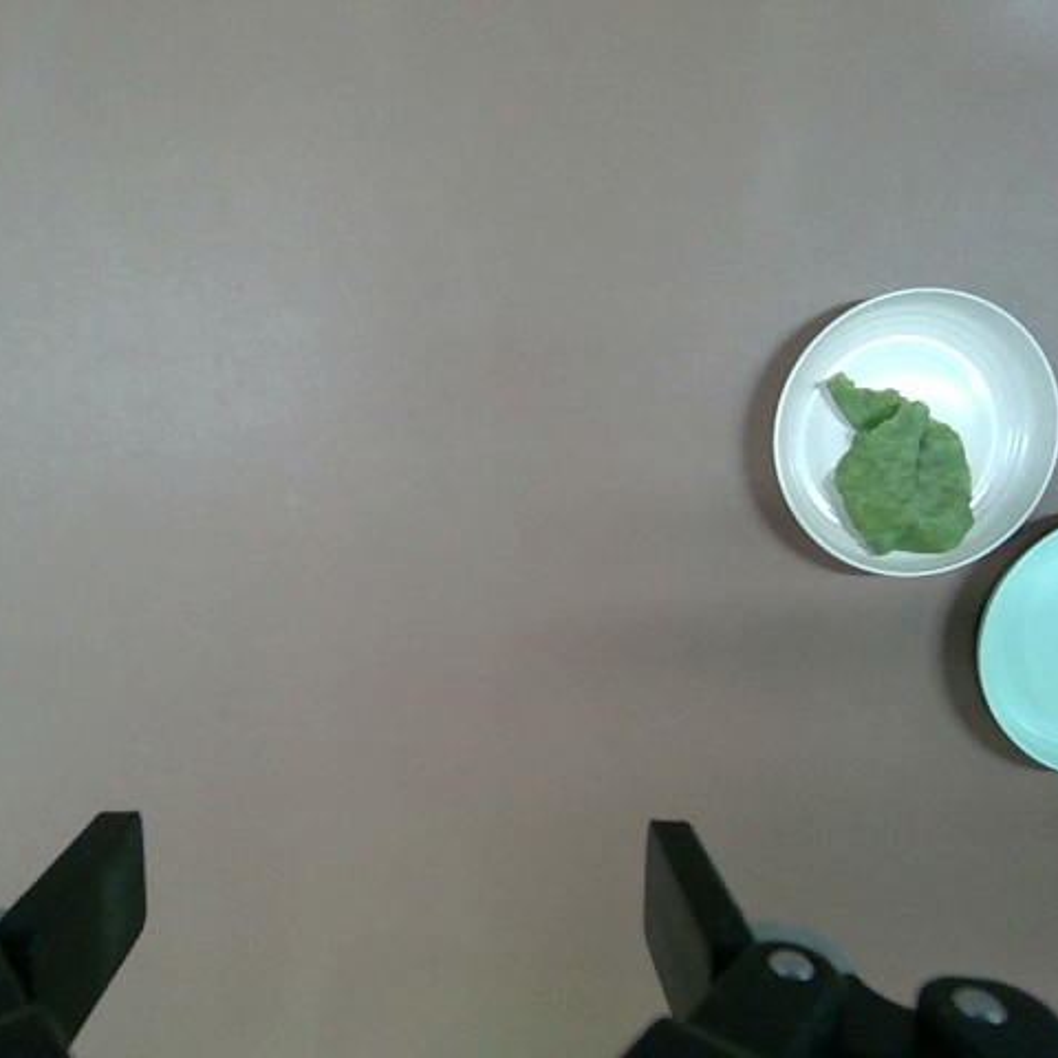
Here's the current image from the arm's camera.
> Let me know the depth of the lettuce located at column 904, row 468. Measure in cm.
I'd say 59 centimetres.
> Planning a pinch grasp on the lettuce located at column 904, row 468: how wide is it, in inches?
Around 4 inches across.
